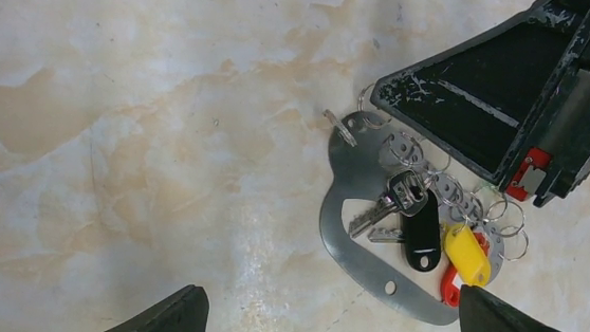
Input: How big is the gap between the gripper tips and the key at (404, 198)?
Output: 117 millimetres.
